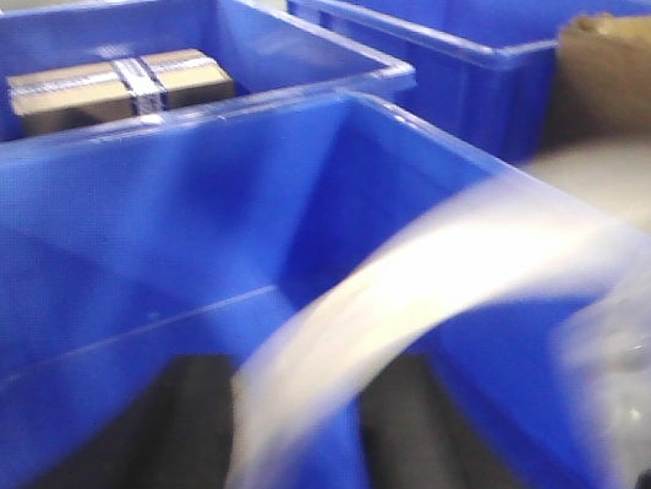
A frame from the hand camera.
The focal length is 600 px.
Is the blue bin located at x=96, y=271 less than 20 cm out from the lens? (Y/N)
N.

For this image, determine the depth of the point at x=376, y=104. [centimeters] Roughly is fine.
Roughly 46 cm.

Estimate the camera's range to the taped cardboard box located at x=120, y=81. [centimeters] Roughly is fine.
Roughly 77 cm.

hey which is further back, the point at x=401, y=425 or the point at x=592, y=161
The point at x=592, y=161.

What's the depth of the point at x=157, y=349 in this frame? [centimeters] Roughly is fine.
Roughly 46 cm.

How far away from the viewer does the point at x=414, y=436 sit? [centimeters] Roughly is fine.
Roughly 8 cm.

